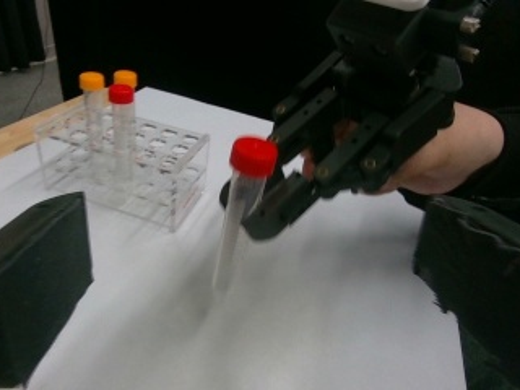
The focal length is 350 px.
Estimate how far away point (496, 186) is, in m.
0.25
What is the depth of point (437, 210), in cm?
8.2
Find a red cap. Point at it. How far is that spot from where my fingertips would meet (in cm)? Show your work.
Where the fingertips would meet: at (249, 219), depth: about 11.4 cm
Red cap: at (254, 150), depth: about 16.0 cm
Ahead = object depth - fingertip depth = 16.0 - 11.4 = 4.6 cm
Right of the fingertips: about 0.6 cm
Down from the fingertips: about -2.8 cm
Total distance = sqrt(ahead^2 + right^2 + down^2) = sqrt(4.6^2 + 0.6^2 + (-2.8)^2) = 5.4 cm
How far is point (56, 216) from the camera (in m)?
0.08
